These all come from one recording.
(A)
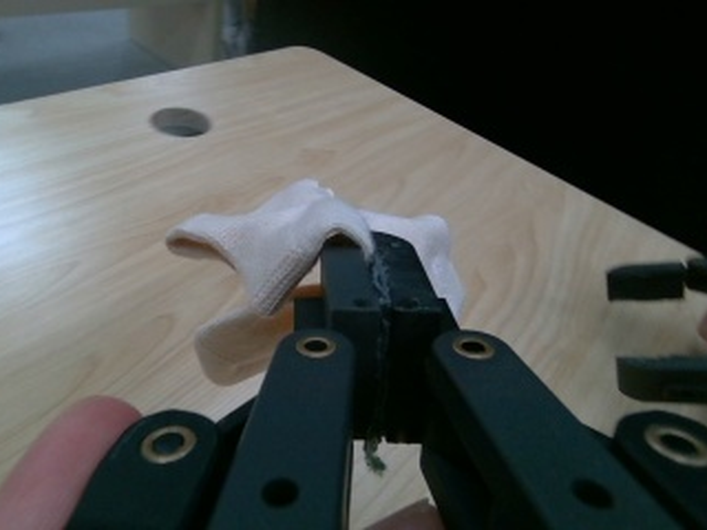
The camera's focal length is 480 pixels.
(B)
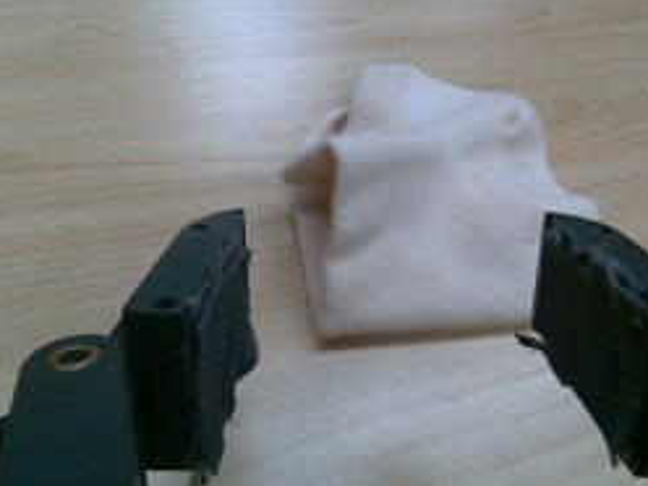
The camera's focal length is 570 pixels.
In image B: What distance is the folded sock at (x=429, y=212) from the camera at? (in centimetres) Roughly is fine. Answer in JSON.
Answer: {"estimate_cm": 15}
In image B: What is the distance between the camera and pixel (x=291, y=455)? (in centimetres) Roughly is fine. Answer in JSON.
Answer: {"estimate_cm": 13}
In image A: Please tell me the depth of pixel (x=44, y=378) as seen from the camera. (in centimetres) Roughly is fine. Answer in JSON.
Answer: {"estimate_cm": 20}
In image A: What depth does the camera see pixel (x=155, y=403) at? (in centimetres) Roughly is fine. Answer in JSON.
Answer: {"estimate_cm": 21}
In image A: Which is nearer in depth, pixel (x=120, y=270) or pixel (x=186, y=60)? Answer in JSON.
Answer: {"estimate": "pixel (x=120, y=270)"}
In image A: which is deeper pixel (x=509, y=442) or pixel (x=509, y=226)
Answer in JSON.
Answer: {"estimate": "pixel (x=509, y=226)"}
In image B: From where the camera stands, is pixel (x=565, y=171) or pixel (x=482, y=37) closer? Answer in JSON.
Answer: {"estimate": "pixel (x=565, y=171)"}
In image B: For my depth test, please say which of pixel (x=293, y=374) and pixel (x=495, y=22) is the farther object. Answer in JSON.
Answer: {"estimate": "pixel (x=495, y=22)"}
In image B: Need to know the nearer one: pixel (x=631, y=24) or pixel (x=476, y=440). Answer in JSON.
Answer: {"estimate": "pixel (x=476, y=440)"}
